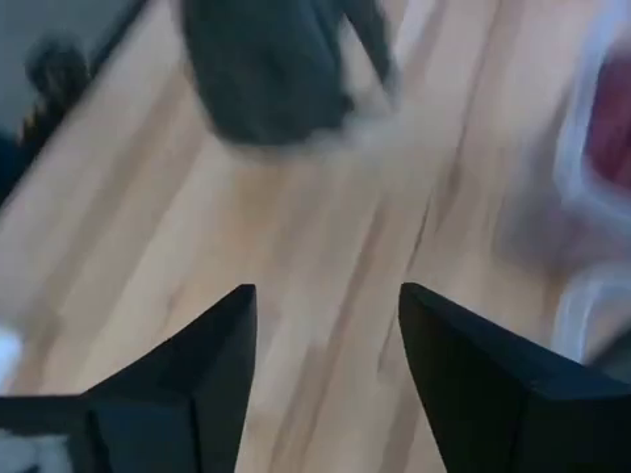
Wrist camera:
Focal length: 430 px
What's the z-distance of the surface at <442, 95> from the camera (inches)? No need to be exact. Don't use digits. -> Eighteen inches.
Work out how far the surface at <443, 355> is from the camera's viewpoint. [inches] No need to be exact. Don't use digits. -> Three inches.
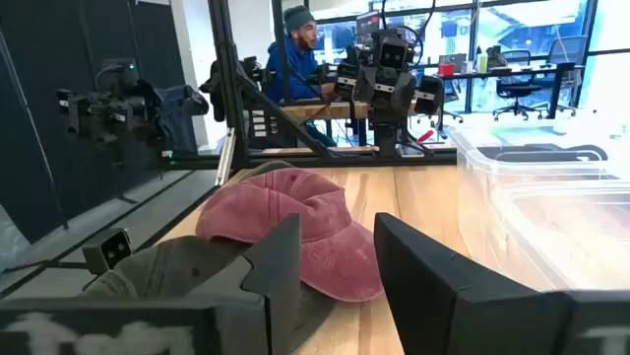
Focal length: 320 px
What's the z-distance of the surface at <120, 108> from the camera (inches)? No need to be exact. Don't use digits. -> Twenty-eight inches.
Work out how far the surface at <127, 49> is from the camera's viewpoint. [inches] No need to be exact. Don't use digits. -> One hundred twelve inches.
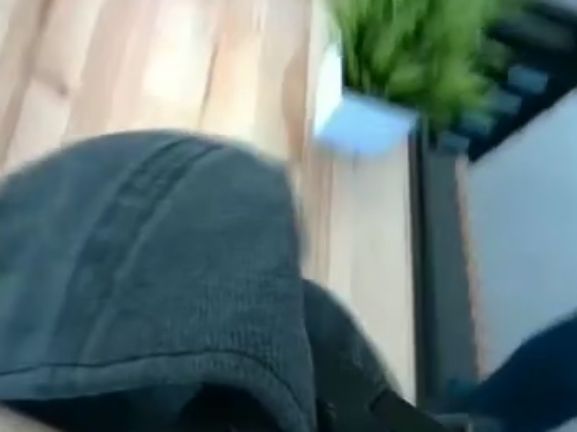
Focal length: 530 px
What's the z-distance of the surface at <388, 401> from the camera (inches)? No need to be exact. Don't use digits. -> Three inches.
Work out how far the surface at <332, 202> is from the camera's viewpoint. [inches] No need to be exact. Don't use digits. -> Nineteen inches.
